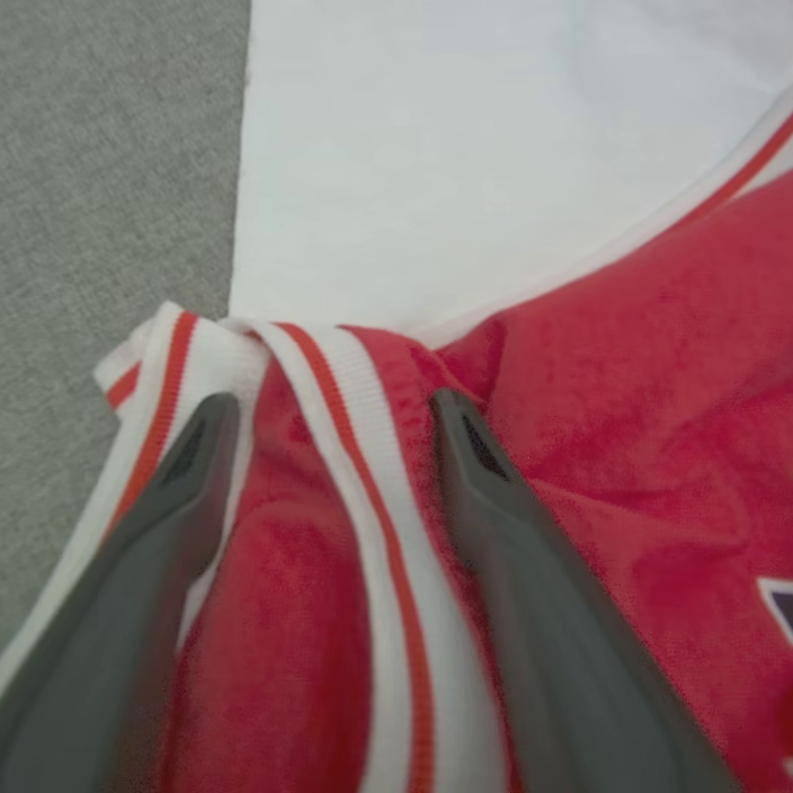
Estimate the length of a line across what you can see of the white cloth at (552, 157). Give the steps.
True size ≈ 10.7 cm
Edges: (241, 157), (721, 157)
Apparent size = 721 − 241 = 480 px
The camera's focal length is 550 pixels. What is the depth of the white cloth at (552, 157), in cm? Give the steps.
Depth = focal length × true size / apparent size = 550 × 10.7 / 480 = 12.3 cm
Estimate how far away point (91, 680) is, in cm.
5.7
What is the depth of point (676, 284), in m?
0.097
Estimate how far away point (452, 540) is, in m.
0.088
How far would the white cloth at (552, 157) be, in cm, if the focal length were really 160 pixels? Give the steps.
Depth = focal length × true size / apparent size = 160 × 10.7 / 480 = 3.6 cm
